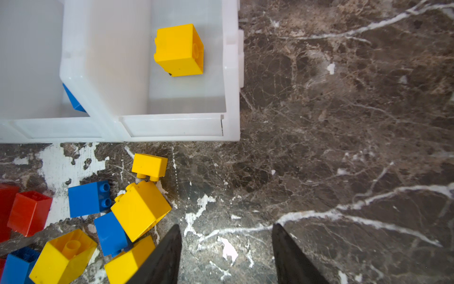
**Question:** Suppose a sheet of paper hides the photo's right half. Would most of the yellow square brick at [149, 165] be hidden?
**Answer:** No.

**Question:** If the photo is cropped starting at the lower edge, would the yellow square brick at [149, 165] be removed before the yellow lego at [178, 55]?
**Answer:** Yes.

